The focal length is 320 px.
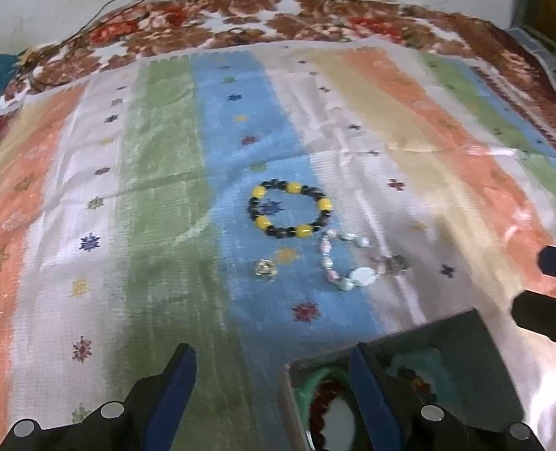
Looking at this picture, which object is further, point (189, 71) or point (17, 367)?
point (189, 71)

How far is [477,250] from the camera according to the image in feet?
0.97

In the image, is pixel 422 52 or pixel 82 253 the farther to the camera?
pixel 422 52

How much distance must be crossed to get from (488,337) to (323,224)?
0.595 ft

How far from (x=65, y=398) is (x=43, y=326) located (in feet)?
0.24

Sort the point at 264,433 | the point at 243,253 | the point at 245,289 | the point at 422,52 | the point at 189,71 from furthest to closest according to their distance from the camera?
1. the point at 422,52
2. the point at 189,71
3. the point at 243,253
4. the point at 245,289
5. the point at 264,433

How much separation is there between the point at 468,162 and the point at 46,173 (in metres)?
0.58

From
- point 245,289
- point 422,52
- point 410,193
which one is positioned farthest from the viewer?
point 422,52

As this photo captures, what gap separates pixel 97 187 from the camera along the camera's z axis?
1.101 feet

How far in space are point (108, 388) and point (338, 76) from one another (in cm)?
56.8

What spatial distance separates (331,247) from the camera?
0.29 metres

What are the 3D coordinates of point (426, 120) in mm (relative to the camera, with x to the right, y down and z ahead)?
(236, -176, 458)

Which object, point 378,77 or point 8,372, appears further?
point 378,77

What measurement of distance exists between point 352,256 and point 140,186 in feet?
0.79

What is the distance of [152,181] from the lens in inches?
13.52

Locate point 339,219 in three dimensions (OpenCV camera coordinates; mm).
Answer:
(61, -7, 312)

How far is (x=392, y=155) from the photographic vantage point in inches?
14.87

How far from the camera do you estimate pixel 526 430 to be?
53 mm

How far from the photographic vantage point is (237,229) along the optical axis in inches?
11.89

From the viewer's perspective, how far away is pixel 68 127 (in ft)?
1.38

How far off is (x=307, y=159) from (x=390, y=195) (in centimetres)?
10.3

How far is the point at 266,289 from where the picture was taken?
0.860ft

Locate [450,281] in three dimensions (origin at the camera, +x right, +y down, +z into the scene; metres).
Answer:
(0.162, 0.048, 0.267)
